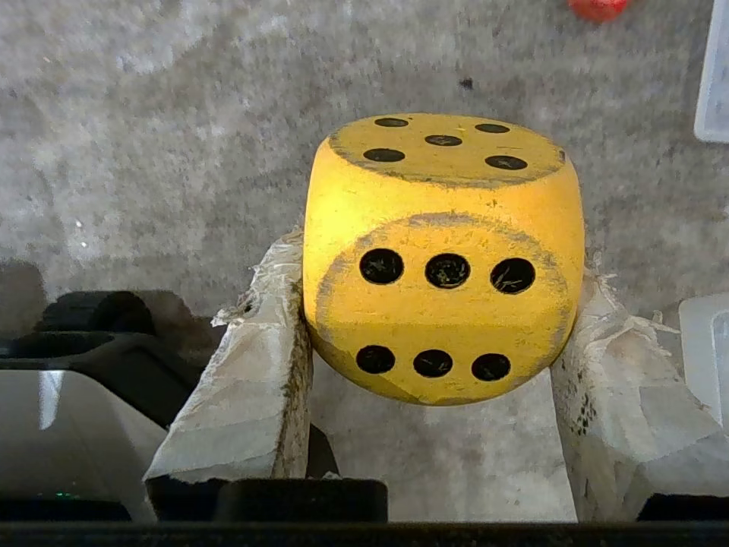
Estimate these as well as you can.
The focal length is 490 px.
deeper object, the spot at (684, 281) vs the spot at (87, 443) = spot at (684, 281)
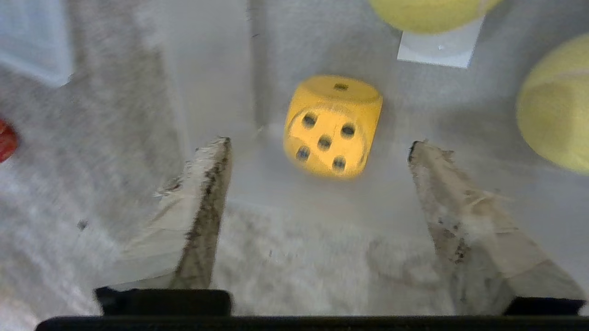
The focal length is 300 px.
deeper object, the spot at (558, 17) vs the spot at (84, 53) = spot at (84, 53)
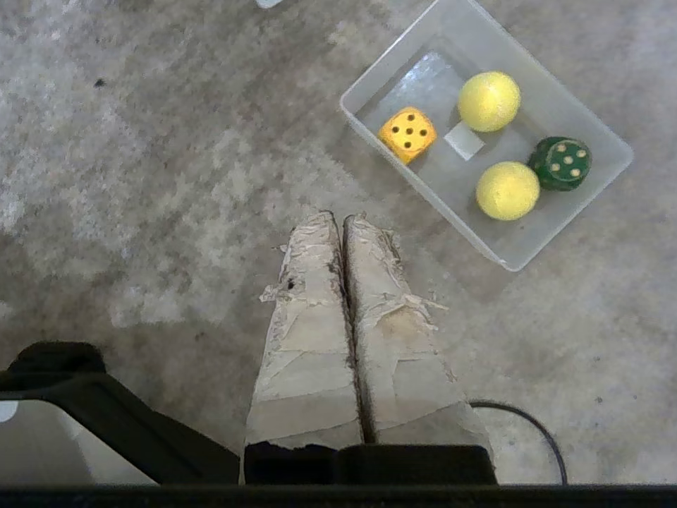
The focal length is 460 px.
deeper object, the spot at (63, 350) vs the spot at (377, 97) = spot at (377, 97)
